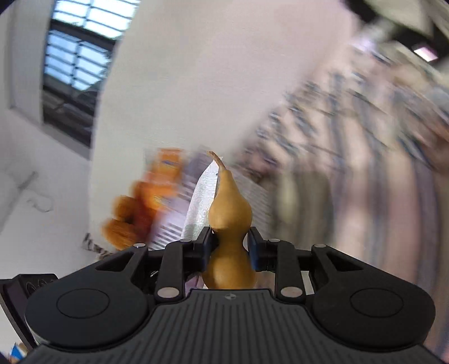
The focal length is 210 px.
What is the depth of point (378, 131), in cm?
19.3
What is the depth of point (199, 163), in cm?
32.8
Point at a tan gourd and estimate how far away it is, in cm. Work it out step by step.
Location: (229, 221)
Edge pixels: (208, 220), (251, 220)
Apparent size = 251 − 208 = 43 px
Physical size ≈ 2.7 cm
Depth = focal length × physical size / apparent size = 210 × 2.7 / 43 = 13.2 cm
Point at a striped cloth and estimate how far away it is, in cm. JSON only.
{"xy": [350, 154], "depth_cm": 23.8}
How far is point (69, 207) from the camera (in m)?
1.62
